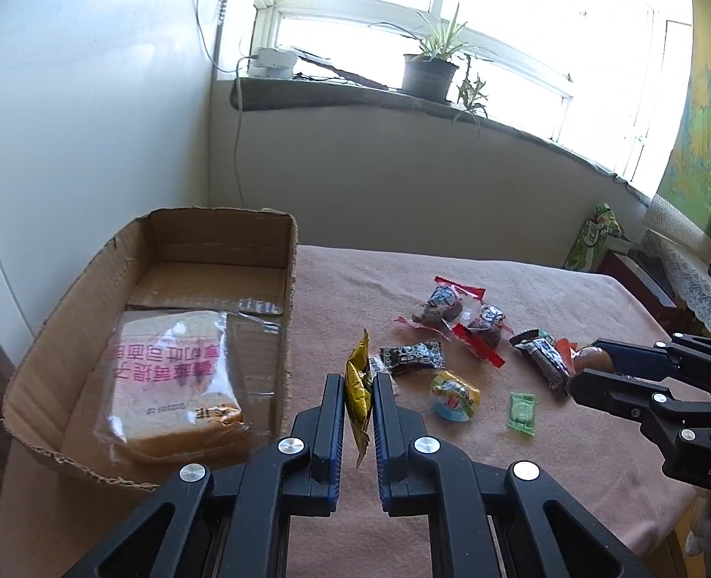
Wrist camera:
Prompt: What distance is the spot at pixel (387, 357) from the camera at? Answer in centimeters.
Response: 25.4 centimeters

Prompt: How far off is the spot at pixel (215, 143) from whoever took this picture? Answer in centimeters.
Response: 63.8 centimeters

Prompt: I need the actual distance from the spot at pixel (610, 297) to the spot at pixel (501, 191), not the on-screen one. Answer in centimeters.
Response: 47.6 centimeters

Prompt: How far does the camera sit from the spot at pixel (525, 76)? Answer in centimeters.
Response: 123.6 centimeters

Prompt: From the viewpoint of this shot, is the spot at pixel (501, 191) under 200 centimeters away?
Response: yes

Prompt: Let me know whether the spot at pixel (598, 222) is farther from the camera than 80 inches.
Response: no

